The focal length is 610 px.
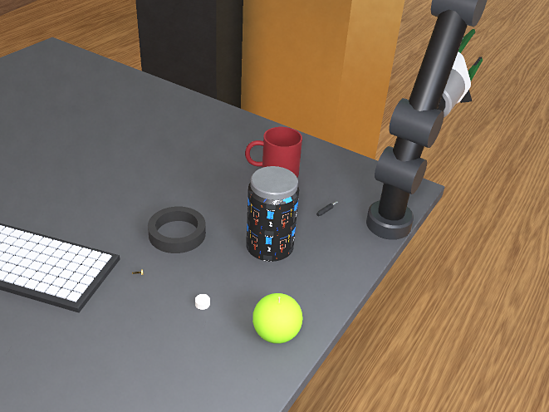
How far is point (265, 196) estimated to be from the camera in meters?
0.995

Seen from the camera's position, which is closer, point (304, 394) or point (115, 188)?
point (115, 188)

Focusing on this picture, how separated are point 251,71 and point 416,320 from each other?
42.36 inches

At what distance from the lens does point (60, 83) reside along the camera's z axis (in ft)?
5.084

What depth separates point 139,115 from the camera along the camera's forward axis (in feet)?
4.763

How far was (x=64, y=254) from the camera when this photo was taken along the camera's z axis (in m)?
1.051

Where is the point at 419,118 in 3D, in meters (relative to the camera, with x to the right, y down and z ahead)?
(0.240, -0.146, 1.014)

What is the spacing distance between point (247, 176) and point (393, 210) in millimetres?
326

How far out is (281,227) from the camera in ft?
3.382

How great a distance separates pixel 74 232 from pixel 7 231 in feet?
0.366

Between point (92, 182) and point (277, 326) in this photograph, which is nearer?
point (277, 326)

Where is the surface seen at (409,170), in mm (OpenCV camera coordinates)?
(234, -61, 1059)

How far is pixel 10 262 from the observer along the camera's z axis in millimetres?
1027

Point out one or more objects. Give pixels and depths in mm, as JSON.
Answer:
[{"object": "cap", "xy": [202, 301], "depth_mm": 987}, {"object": "mug", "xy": [279, 153], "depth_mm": 1223}, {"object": "jar", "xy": [272, 213], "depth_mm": 1010}]

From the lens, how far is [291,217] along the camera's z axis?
40.68 inches

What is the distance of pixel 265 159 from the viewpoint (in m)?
1.254

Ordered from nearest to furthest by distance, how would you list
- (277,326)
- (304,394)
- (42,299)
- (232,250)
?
(277,326) < (42,299) < (232,250) < (304,394)

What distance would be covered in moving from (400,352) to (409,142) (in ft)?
3.525
